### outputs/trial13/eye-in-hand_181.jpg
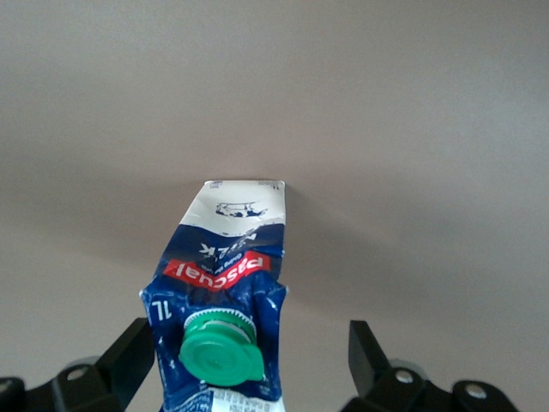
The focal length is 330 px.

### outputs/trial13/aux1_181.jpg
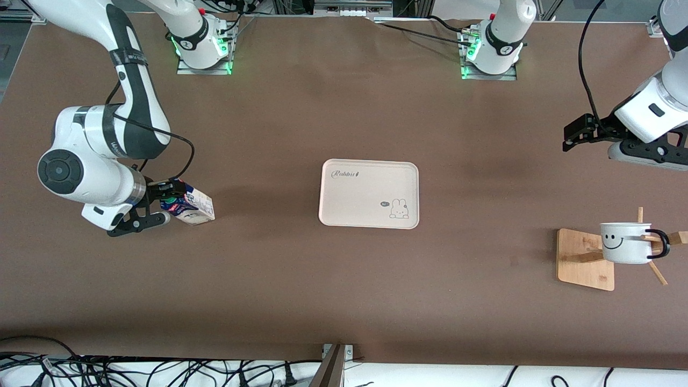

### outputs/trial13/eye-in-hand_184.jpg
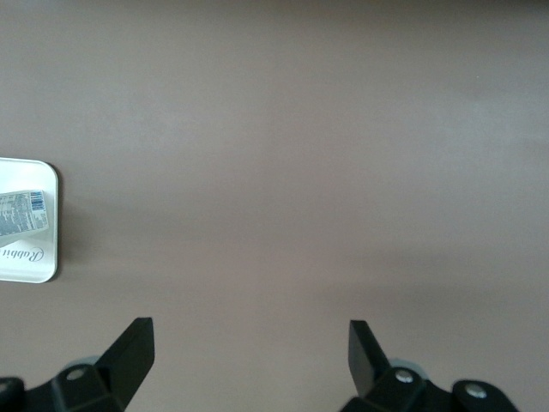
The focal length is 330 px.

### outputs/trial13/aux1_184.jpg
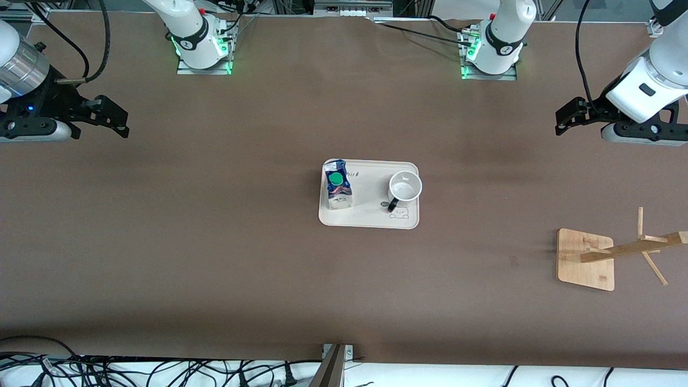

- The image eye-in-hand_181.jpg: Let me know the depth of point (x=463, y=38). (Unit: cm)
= 27.0
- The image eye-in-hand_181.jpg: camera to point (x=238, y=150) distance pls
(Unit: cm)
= 30.0
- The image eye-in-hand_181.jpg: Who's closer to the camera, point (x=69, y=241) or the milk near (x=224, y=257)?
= milk near (x=224, y=257)
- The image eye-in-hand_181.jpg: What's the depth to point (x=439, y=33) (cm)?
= 26.9
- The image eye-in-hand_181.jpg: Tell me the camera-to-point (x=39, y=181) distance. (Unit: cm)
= 30.9
